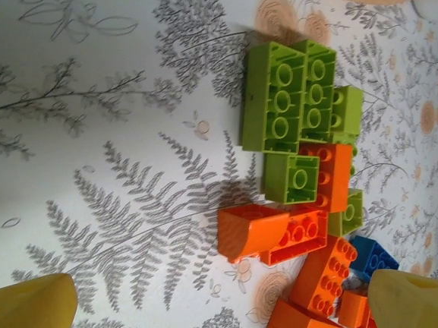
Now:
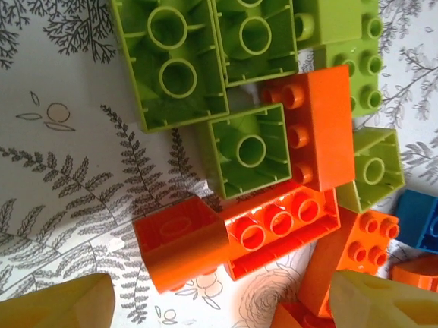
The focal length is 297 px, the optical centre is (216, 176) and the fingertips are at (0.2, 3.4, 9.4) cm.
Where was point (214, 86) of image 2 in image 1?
[291, 138]
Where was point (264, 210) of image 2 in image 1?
[290, 222]
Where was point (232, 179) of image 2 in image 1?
[289, 192]
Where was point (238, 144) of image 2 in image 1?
[295, 173]
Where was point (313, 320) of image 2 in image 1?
[305, 310]
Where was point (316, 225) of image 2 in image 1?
[313, 241]
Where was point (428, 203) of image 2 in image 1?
[370, 243]
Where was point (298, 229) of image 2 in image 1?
[304, 241]
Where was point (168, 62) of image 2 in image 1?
[278, 118]
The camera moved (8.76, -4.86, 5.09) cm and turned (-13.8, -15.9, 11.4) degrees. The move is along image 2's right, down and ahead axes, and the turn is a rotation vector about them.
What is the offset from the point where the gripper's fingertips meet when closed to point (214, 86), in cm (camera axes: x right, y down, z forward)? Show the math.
Same point in image 1: (291, 138)
Lens distortion: small
Without the rotation = (291, 138) rotated by (13.8, 15.9, -11.4) degrees = (378, 25)
Parallax in x = 378 - 214 = 164 px
Pixels from centre = 378 - 216 = 162 px
Depth = (focal length * move right - pixels from centre * move ahead) / parallax = (297 * 8.76 - 162 * 5.09) / 164 = (2601.72 - 824.58) / 164 = 1777.14 / 164 = 10.8 cm
Right of the camera = (x - centre x) * depth / focal length = (214 - 216) * 10.8 / 297 = -0.1 cm
Down from the camera = (y - centre y) * depth / focal length = (86 - 176) * 10.8 / 297 = -3.3 cm
From the fingertips = (right, down, depth) - fingertips = (-0.1, -3.3, 10.8) - (0.2, 3.4, 9.4) = (-0.3, -6.7, 1.4) cm
Between the fingers? no
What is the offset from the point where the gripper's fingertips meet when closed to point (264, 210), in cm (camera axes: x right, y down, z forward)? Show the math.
Same point in image 1: (290, 222)
Lens distortion: small
Without the rotation = (290, 222) rotated by (13.8, 15.9, -11.4) degrees = (388, 125)
Parallax in x = 388 - 264 = 124 px
Pixels from centre = 388 - 216 = 172 px
Depth = (focal length * move right - pixels from centre * move ahead) / parallax = (297 * 8.76 - 172 * 5.09) / 124 = (2601.72 - 875.48) / 124 = 1726.24 / 124 = 13.9 cm
Right of the camera = (x - centre x) * depth / focal length = (264 - 216) * 13.9 / 297 = 2.2 cm
Down from the camera = (y - centre y) * depth / focal length = (210 - 176) * 13.9 / 297 = 1.6 cm
From the fingertips = (right, down, depth) - fingertips = (2.2, 1.6, 13.9) - (0.2, 3.4, 9.4) = (2.0, -1.8, 4.5) cm
Between the fingers? no
